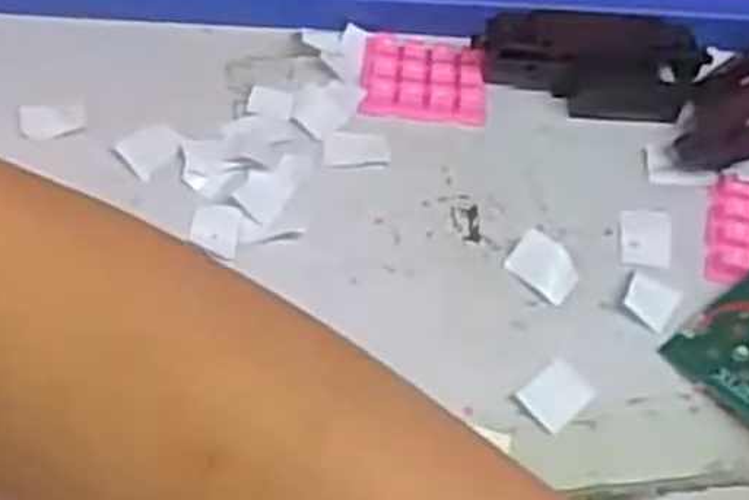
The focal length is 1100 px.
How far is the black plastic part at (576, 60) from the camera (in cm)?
51.3
